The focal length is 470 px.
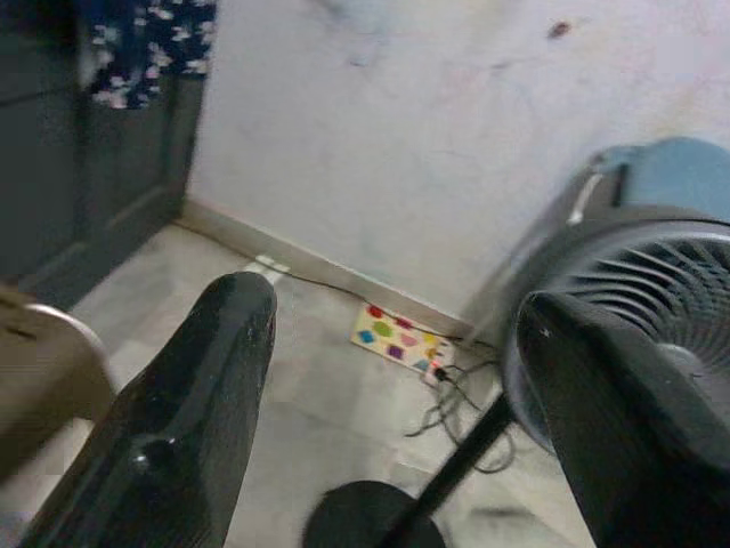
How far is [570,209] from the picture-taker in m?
1.09

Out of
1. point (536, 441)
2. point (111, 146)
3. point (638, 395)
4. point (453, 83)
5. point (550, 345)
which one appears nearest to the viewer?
point (638, 395)

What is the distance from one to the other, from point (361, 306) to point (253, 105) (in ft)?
1.85

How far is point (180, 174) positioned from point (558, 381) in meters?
1.18

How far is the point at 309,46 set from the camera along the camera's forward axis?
3.226 feet

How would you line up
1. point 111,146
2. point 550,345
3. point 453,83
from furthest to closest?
point 453,83 → point 111,146 → point 550,345

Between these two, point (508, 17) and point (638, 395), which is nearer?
point (638, 395)

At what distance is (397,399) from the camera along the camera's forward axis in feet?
3.49

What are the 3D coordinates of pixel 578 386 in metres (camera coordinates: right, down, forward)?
(0.035, 0.019, 0.078)

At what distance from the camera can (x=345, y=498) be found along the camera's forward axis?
84.4cm

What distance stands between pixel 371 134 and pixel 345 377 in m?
0.56

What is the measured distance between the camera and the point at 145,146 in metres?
0.93

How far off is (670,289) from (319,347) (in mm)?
824

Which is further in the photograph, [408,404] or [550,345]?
[408,404]

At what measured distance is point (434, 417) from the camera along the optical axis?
3.483 ft

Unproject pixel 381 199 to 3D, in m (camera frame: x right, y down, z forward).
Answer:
(0.030, -0.180, 1.139)

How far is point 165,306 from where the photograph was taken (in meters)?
1.00

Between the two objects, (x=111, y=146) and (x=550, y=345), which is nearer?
(x=550, y=345)

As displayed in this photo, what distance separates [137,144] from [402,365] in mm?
756

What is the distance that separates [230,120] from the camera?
3.569 feet

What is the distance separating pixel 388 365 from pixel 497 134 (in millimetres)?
591

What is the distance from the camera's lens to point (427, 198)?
1.12m

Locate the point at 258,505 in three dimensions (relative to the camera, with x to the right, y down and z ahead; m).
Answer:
(-0.193, 0.403, 0.803)
